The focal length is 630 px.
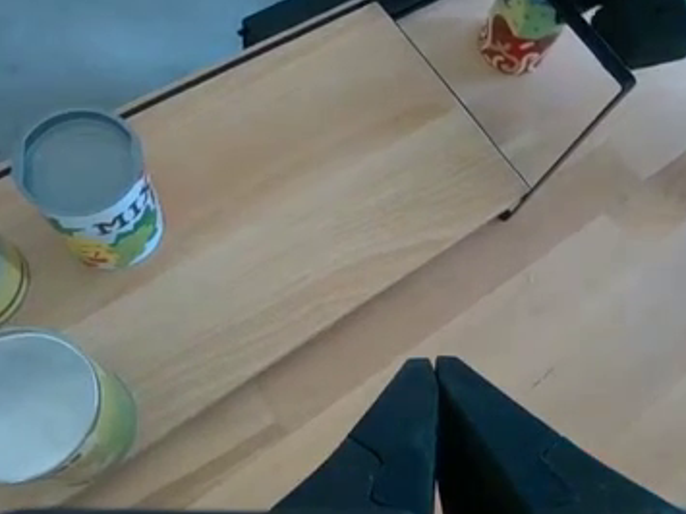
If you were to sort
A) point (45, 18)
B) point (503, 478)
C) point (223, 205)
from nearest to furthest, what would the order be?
point (503, 478), point (223, 205), point (45, 18)

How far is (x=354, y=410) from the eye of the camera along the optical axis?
43.5 centimetres

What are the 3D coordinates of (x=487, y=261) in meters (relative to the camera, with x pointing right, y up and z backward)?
(0.114, -0.004, -0.489)

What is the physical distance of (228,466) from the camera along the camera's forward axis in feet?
1.347

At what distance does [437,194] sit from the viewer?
0.453 metres

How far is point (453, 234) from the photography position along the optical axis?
44.4cm

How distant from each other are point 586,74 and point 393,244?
279 millimetres

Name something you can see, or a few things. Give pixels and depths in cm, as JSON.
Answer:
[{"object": "shelf", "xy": [286, 213], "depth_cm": 43.2}]

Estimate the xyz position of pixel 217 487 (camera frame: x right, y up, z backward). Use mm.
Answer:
(-81, -150, -405)

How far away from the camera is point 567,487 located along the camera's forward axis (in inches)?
2.40

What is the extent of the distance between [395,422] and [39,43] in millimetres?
1646

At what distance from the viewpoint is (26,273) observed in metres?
0.386

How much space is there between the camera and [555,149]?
1.751 feet

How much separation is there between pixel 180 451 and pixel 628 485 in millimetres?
388

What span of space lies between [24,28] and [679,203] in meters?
1.483

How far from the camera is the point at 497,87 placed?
54.7cm

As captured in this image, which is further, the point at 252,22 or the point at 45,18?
the point at 45,18

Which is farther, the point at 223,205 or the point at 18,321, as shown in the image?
the point at 223,205
